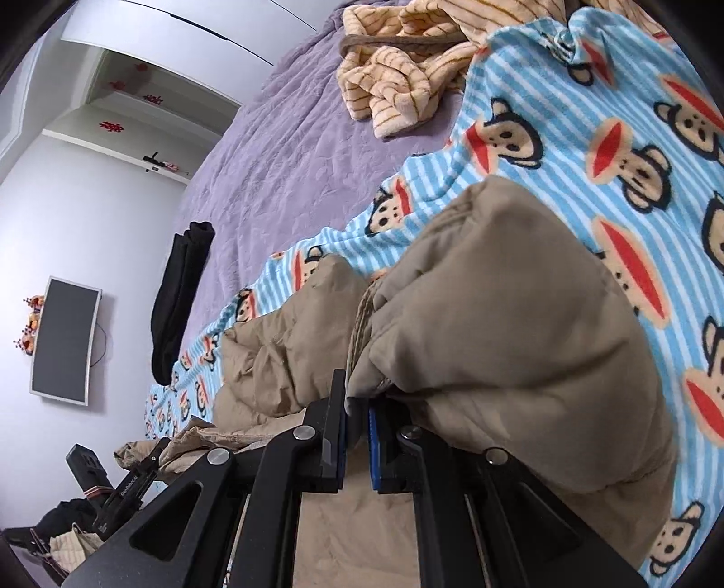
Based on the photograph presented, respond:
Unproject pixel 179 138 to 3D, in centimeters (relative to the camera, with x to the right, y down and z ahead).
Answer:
(-176.1, -171.7, 197.8)

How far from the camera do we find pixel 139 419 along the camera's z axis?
1.260 metres

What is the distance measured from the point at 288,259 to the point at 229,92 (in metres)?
1.901

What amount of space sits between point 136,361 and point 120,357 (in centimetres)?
12.5

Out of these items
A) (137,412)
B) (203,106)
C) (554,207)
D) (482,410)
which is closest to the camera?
(482,410)

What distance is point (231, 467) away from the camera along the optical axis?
0.202 ft

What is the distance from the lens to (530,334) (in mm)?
75

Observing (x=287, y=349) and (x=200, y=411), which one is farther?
(x=200, y=411)

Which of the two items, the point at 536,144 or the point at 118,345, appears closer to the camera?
the point at 536,144

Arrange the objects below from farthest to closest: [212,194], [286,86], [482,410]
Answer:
1. [212,194]
2. [286,86]
3. [482,410]

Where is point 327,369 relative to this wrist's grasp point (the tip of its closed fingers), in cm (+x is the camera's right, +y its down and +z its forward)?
(-2.4, 1.6, 10.7)

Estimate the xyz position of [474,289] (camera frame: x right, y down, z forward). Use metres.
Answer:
(0.039, -0.006, 0.083)

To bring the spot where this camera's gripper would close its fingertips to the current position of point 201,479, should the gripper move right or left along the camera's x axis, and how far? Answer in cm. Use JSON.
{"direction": "left", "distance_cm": 4.1}

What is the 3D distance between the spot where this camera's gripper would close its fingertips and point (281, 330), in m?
0.176

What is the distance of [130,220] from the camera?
4.868ft

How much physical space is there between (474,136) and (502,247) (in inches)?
7.15

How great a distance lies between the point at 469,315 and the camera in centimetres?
8.4

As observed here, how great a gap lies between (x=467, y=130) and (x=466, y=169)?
0.038 meters

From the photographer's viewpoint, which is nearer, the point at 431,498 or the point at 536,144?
the point at 431,498

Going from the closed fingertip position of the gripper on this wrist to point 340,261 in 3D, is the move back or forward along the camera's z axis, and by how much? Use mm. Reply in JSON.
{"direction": "forward", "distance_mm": 113}

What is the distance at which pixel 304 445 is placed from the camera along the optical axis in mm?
73

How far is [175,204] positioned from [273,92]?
1641mm

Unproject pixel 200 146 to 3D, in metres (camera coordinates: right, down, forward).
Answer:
(-1.617, -1.703, 2.216)

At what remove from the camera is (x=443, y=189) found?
0.228 meters

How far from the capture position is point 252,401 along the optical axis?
29.6 centimetres

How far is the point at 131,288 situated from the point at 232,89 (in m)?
1.552

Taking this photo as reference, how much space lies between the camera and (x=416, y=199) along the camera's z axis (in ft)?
0.812
